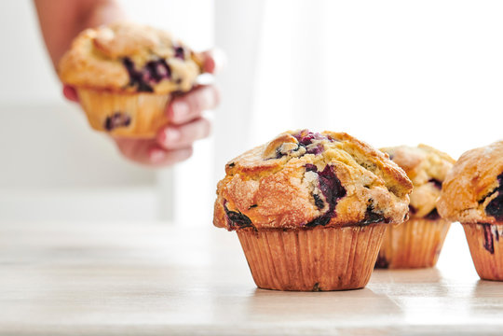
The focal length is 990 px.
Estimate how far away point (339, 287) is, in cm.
44.9
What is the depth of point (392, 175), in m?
0.45
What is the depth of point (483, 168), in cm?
46.6
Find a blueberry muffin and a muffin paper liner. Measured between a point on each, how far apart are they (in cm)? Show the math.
Blueberry muffin: at (312, 208), depth ≈ 43.1 cm
Muffin paper liner: at (311, 257), depth ≈ 44.5 cm
Difference in the image plane ≈ 2.2 cm
Depth difference = 44.5 - 43.1 = 1.4 cm
Total distance = √(difference in the image plane² + depth difference²) = √(2.2² + 1.4²) = 2.6 cm
